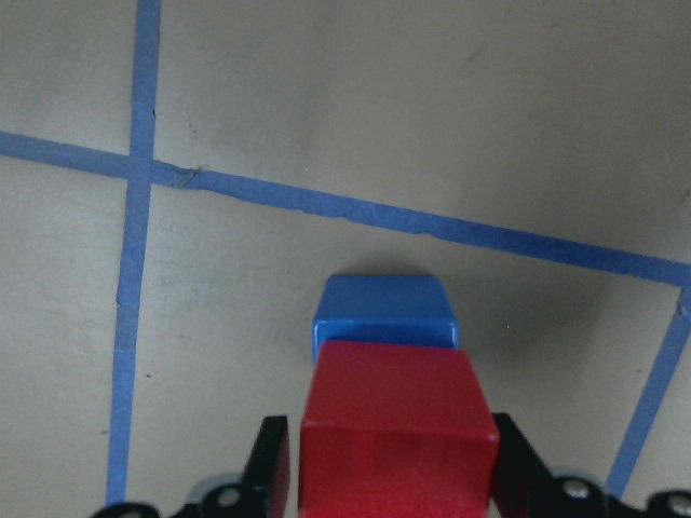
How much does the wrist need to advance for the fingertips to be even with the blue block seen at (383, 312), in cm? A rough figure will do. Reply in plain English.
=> The blue block seen at (383, 312) lies ahead of the gripper tips, along the gripper axis, by 2 cm.
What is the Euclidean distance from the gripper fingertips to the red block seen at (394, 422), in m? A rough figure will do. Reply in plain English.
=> The red block seen at (394, 422) lies roughly 0.03 m from the fingertips.
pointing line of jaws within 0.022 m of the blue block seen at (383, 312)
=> no
